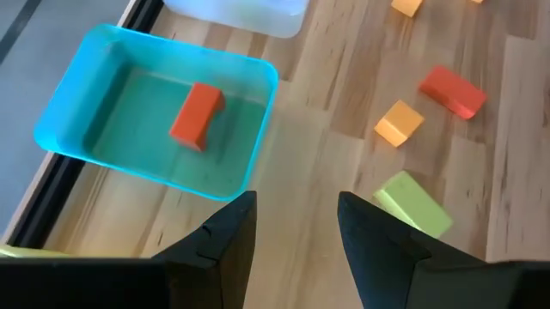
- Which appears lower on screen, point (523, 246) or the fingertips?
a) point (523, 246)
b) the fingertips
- a
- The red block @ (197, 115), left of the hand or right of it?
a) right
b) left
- b
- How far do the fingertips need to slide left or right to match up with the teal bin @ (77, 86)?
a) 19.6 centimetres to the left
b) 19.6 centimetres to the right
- a
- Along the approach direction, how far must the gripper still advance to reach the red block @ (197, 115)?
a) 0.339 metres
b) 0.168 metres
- b
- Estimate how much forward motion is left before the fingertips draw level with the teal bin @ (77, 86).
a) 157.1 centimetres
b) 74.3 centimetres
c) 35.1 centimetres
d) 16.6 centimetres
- d
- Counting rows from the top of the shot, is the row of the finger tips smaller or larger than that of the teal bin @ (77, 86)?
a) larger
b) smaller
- a
